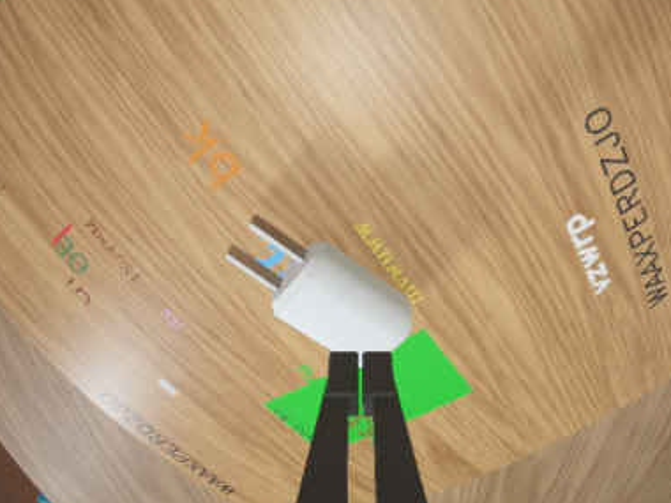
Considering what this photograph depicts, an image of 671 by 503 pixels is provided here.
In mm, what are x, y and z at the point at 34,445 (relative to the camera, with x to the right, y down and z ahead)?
(-186, 123, 225)

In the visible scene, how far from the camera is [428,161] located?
0.125 m

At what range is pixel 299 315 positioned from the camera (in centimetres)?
12.9

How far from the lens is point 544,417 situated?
179 millimetres

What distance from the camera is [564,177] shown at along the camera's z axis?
0.125 m

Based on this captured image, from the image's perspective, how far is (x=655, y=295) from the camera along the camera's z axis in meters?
0.146

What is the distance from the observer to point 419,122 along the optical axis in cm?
12.0

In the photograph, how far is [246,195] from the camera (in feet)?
0.439

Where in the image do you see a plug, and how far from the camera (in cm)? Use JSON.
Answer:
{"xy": [329, 295], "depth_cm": 12.5}

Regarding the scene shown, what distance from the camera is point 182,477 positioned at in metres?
0.218
